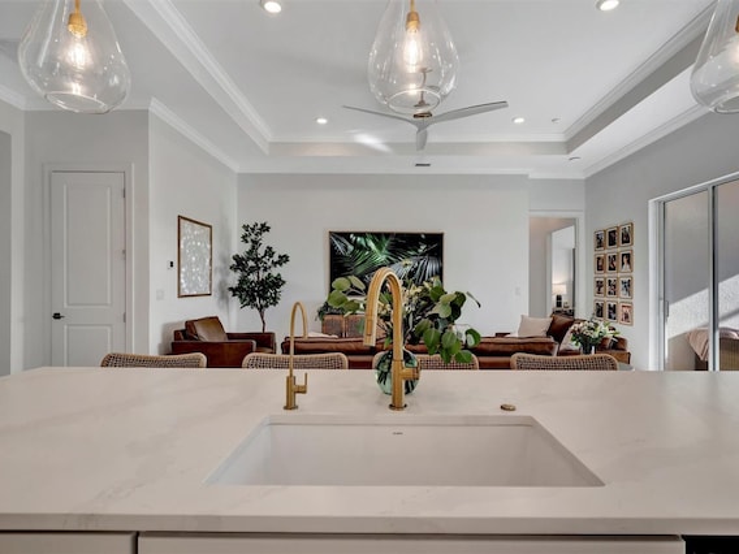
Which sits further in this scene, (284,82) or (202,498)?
(284,82)

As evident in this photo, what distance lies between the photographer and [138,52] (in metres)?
2.81

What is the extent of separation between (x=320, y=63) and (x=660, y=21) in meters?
2.51

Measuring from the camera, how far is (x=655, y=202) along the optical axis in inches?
172

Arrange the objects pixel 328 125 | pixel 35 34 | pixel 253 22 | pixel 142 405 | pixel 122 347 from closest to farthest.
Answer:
pixel 142 405 < pixel 35 34 < pixel 253 22 < pixel 122 347 < pixel 328 125

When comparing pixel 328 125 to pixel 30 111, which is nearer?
pixel 30 111

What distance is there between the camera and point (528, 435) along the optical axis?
98 centimetres

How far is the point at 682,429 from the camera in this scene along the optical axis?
0.86 metres

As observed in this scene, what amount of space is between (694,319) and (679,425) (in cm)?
399

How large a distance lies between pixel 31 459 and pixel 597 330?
151 inches

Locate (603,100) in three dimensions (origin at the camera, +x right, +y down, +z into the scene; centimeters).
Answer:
(235, -177, 389)

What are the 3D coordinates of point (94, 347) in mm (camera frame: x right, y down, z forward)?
(-2483, 643, 3688)

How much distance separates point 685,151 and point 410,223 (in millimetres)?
3284

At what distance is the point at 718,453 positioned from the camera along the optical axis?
733mm

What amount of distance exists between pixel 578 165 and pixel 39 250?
6.23 m

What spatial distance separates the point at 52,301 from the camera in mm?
3681

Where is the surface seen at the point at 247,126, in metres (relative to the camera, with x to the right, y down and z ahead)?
(-1.32, -1.64, 4.39)

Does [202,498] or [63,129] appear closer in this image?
[202,498]

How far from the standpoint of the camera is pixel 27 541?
0.60m

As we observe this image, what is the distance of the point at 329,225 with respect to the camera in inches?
232

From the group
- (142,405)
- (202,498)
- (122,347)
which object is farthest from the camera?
(122,347)

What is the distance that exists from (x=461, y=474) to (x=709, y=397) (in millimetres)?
771

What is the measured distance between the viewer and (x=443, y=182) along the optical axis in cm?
584
